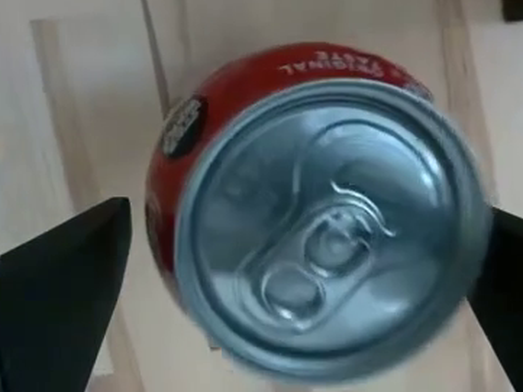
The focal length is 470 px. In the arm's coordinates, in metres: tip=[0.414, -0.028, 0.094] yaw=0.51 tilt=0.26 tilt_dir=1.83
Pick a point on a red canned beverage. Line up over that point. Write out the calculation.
Red canned beverage: at (322, 224)
Spot straight below the gripper: (298, 220)
Gap right in the picture ≈ 0.000 m
Gap up in the picture ≈ 0.007 m
Picture right, in the arm's axes = (cos(yaw), sin(yaw)) = (cos(0.51), sin(0.51)) = (0.873, 0.488)
Picture up, in the arm's axes = (-sin(yaw), cos(yaw)) = (-0.488, 0.873)
Move = gap right · picture right + gap up · picture up = 0.000 · (0.873, 0.488) + 0.007 · (-0.488, 0.873) = (-0.003, 0.006) m
Goal = tip + move = (0.414, -0.028) + (-0.003, 0.006) = (0.411, -0.022) m
Distance to move = √((-0.003)² + 0.006²) = 0.007 m
Lined up before moving (within 0.02 m)? 0.007 < 0.02, so yes
